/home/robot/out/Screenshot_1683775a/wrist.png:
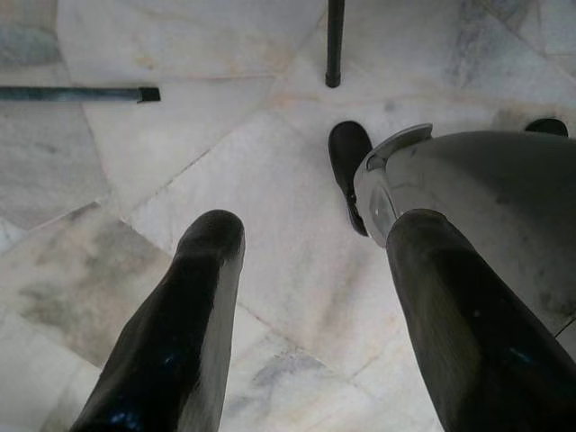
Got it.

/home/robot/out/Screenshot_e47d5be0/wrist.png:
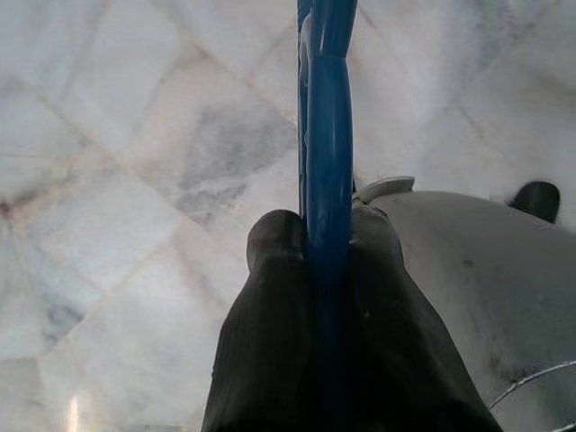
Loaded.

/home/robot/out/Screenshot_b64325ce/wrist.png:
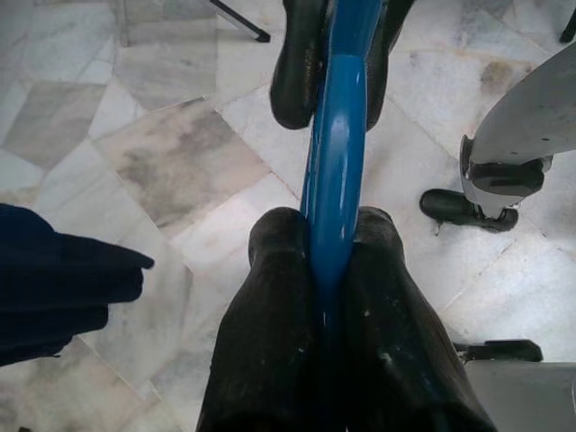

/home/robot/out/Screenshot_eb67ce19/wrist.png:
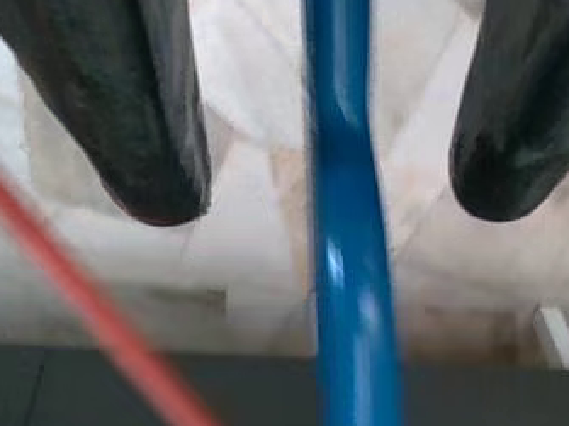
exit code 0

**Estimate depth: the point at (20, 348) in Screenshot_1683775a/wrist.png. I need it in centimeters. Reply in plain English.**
From where the picture was taken, the point at (20, 348) in Screenshot_1683775a/wrist.png is about 70.8 cm away.

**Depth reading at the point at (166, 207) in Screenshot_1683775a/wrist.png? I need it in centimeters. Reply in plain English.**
The distance between the camera and the point at (166, 207) in Screenshot_1683775a/wrist.png comes out to 61.9 cm.

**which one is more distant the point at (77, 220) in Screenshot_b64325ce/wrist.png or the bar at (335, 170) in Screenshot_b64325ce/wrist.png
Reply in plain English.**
Out of the point at (77, 220) in Screenshot_b64325ce/wrist.png and the bar at (335, 170) in Screenshot_b64325ce/wrist.png, the one further from the camera is the point at (77, 220) in Screenshot_b64325ce/wrist.png.

